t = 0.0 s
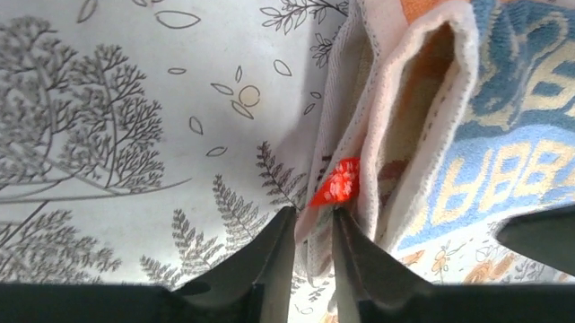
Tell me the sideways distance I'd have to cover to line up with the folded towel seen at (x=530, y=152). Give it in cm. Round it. 12 centimetres to the right
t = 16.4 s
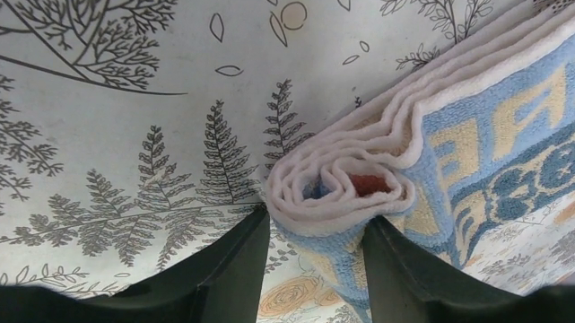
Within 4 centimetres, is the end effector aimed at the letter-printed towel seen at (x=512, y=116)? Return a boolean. false
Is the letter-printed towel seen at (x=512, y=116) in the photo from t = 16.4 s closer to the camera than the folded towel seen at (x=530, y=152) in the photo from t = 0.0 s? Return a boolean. true
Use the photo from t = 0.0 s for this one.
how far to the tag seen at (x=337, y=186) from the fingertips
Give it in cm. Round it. 2 centimetres
